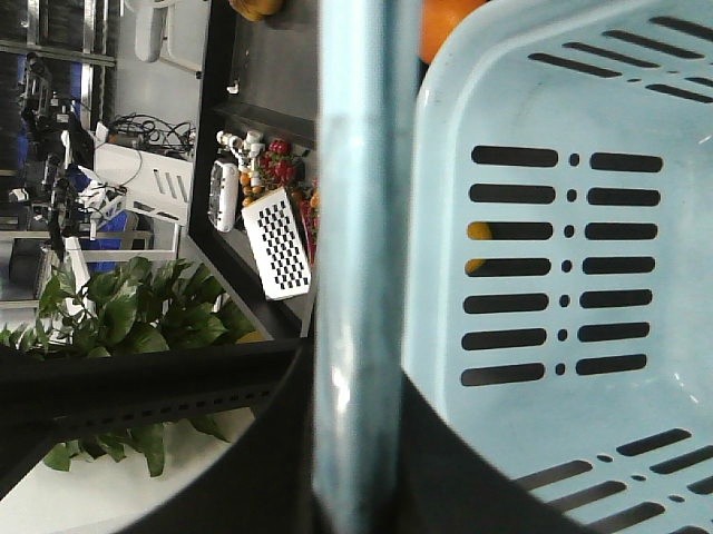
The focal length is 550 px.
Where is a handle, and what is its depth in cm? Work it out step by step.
Position in the image: (357, 166)
Edge pixels: (317, 266), (404, 267)
Size in the image = √((404 - 317)² + (267 - 266)²) = 87 px
Actual size ≈ 1.2 cm
Distance = focal length · actual size / size in the image = 550 · 1.2 / 87 = 7.6 cm
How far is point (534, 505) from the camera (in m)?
0.064
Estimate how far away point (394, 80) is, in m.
0.069
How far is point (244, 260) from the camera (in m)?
1.346
